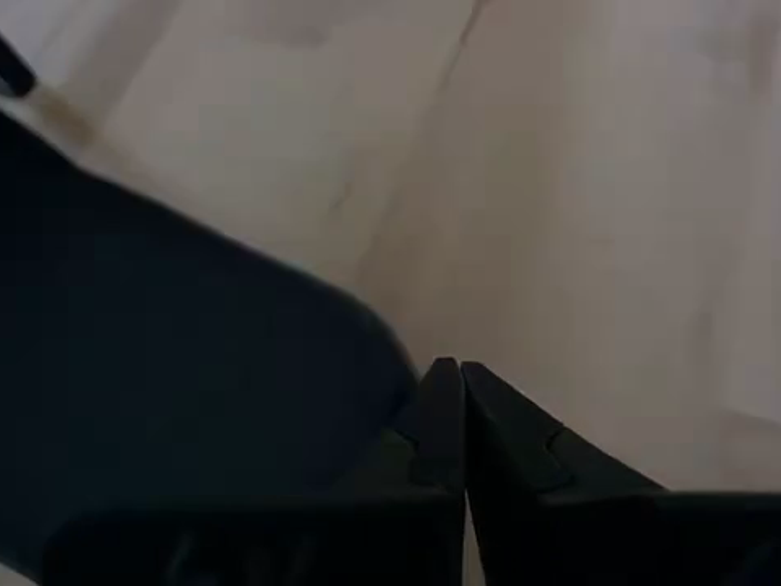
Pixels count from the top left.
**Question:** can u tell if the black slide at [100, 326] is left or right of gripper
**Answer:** left

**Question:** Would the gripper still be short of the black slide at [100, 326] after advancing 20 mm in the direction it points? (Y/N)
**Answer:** Y

